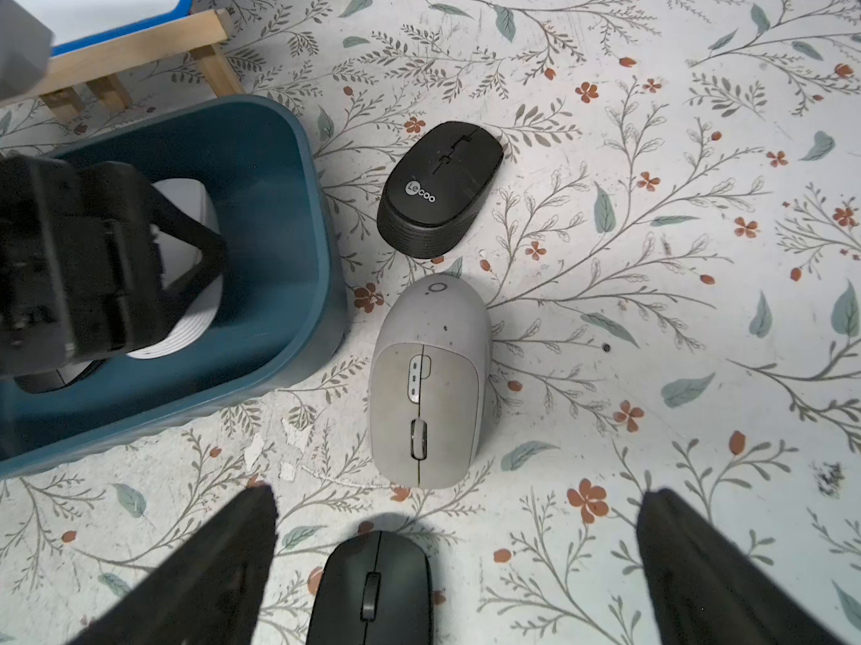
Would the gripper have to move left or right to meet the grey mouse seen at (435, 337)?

left

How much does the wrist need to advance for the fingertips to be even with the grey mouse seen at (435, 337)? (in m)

0.117 m

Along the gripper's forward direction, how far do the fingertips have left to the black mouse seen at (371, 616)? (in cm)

4.2 cm

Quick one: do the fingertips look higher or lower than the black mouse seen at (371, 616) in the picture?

higher

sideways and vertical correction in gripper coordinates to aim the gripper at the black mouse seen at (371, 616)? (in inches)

1.6 in left / 5.0 in down

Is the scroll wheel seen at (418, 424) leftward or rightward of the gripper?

left

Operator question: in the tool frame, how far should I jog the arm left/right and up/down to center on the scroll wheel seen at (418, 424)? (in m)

0.023 m left / 0.070 m down

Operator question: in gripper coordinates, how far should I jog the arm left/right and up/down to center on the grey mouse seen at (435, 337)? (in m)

0.016 m left / 0.038 m down

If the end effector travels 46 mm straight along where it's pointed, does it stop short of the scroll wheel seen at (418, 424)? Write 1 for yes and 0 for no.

1

